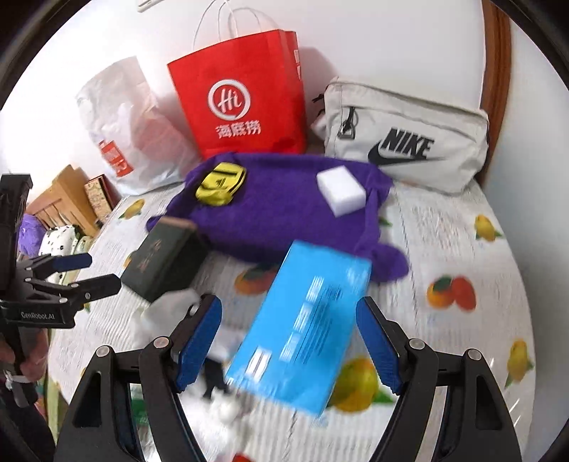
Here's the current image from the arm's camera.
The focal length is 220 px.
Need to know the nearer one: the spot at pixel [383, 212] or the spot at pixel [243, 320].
spot at pixel [243, 320]
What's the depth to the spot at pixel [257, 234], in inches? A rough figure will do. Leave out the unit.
12
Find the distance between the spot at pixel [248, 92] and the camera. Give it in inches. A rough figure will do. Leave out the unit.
12
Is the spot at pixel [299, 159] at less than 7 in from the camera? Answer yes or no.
no
